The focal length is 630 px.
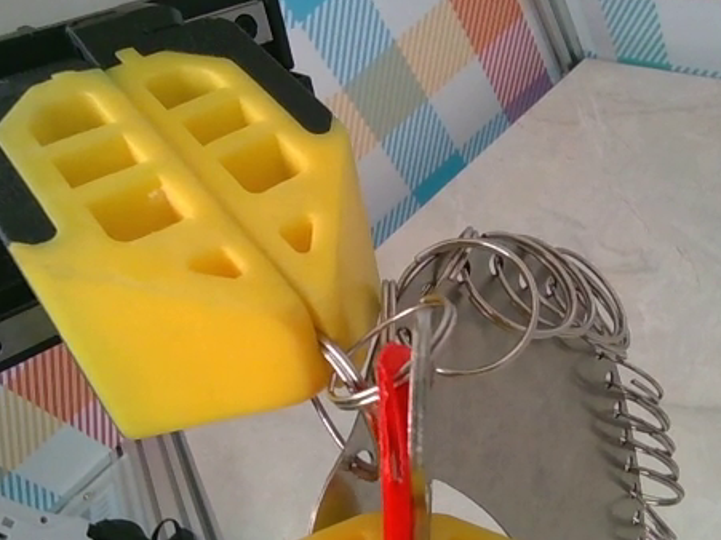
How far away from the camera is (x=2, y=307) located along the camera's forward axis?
0.456 feet

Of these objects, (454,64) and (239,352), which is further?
(454,64)

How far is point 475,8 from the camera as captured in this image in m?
0.808

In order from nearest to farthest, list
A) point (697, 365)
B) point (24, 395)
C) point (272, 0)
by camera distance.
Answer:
point (272, 0), point (697, 365), point (24, 395)

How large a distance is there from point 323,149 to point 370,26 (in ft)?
2.338

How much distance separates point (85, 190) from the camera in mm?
88

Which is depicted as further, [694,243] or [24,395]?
[24,395]

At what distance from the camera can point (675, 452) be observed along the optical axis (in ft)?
1.392

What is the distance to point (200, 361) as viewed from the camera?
8.3cm

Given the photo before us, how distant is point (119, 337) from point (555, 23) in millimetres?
878

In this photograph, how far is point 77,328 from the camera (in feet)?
0.274

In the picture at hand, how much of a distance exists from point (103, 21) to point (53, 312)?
0.203 ft

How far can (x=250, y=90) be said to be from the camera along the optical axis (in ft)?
0.346

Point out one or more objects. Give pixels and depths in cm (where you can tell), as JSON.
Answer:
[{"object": "key", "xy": [395, 438], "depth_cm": 6.7}, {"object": "keyring", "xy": [537, 309]}]

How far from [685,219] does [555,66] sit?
0.404m

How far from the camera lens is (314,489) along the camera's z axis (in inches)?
23.12

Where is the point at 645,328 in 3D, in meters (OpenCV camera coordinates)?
(0.237, 0.049, 0.507)

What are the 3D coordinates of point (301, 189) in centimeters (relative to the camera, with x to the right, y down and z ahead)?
(-0.8, -1.1, 9.0)
